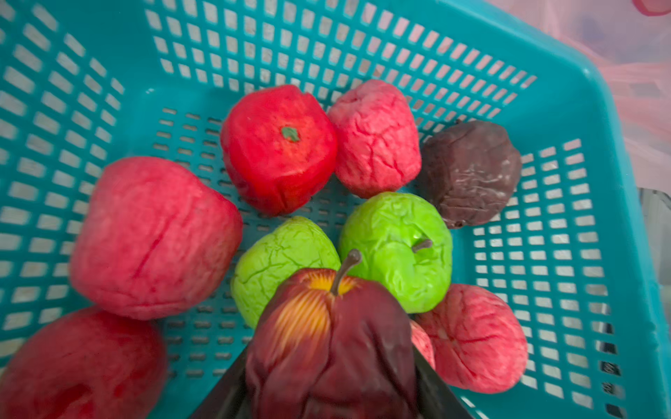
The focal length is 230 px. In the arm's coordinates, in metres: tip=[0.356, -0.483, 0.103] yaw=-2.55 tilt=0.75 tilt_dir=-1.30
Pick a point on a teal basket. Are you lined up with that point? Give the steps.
Teal basket: pixel (127, 77)
Spot straight below the gripper: (330, 345)
Offset right in the picture ≈ -0.116 m
Offset up in the picture ≈ 0.141 m
Picture right, in the arm's axes = (cos(yaw), sin(yaw)) = (cos(-2.55), sin(-2.55)) = (-0.830, -0.558)
Picture up, in the arm's axes = (-sin(yaw), cos(yaw)) = (0.558, -0.830)
Move = offset right * picture right + offset up * picture up = -0.116 * (-0.830, -0.558) + 0.141 * (0.558, -0.830) = (0.175, -0.052) m
New position = tip + move = (0.356, -0.483) + (0.175, -0.052) = (0.531, -0.535) m
Length of the move = sqrt(0.175^2 + (-0.052)^2) = 0.183 m
Lined up (within 0.02 m)? 0.183 >= 0.02, so no
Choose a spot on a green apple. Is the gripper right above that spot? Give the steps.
Green apple: pixel (395, 227)
Spot straight below the gripper: (330, 345)
Offset right in the picture ≈ 0.046 m
Offset up in the picture ≈ 0.051 m
Picture right, in the arm's axes = (cos(yaw), sin(yaw)) = (cos(-2.55), sin(-2.55)) = (-0.830, -0.558)
Picture up, in the arm's axes = (-sin(yaw), cos(yaw)) = (0.558, -0.830)
Move = offset right * picture right + offset up * picture up = 0.046 * (-0.830, -0.558) + 0.051 * (0.558, -0.830) = (-0.010, -0.068) m
New position = tip + move = (0.356, -0.483) + (-0.010, -0.068) = (0.346, -0.551) m
Length of the move = sqrt((-0.010)^2 + (-0.068)^2) = 0.069 m
Lined up (within 0.02 m)? 0.069 >= 0.02, so no
